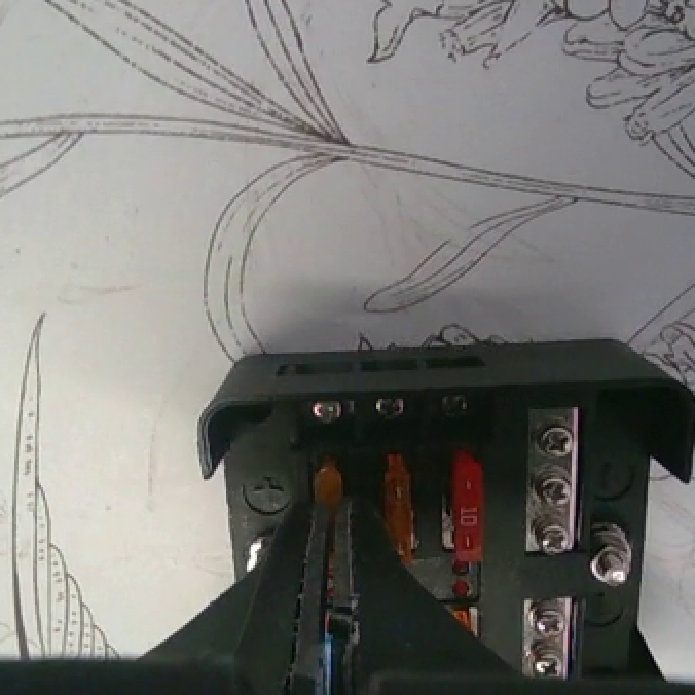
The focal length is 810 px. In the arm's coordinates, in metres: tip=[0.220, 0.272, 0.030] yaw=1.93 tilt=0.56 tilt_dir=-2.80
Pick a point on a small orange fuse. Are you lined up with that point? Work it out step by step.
Small orange fuse: at (399, 515)
Where the gripper would land: (313, 456)
Gap right in the picture ≈ 0.016 m
Gap up in the picture ≈ 0.000 m
Picture right, in the arm's axes = (cos(yaw), sin(yaw)) = (cos(1.93), sin(1.93)) = (-0.352, 0.936)
Picture up, in the arm's axes = (-sin(yaw), cos(yaw)) = (-0.936, -0.352)
Move = gap right * picture right + gap up * picture up = 0.016 * (-0.352, 0.936) + 0.000 * (-0.936, -0.352) = (-0.006, 0.015) m
Goal = tip + move = (0.220, 0.272) + (-0.006, 0.015) = (0.214, 0.287) m
Length of the move = sqrt((-0.006)^2 + 0.015^2) = 0.016 m
Lined up (within 0.02 m)? 0.016 < 0.02, so yes
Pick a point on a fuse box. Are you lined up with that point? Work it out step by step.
Fuse box: at (500, 457)
Where the gripper would land: (313, 456)
Gap right in the picture ≈ 0.036 m
Gap up in the picture ≈ 0.010 m
Picture right, in the arm's axes = (cos(yaw), sin(yaw)) = (cos(1.93), sin(1.93)) = (-0.352, 0.936)
Picture up, in the arm's axes = (-sin(yaw), cos(yaw)) = (-0.936, -0.352)
Move = gap right * picture right + gap up * picture up = 0.036 * (-0.352, 0.936) + 0.010 * (-0.936, -0.352) = (-0.022, 0.030) m
Goal = tip + move = (0.220, 0.272) + (-0.022, 0.030) = (0.198, 0.302) m
Length of the move = sqrt((-0.022)^2 + 0.030^2) = 0.037 m
Lined up (within 0.02 m)? 0.037 >= 0.02, so no
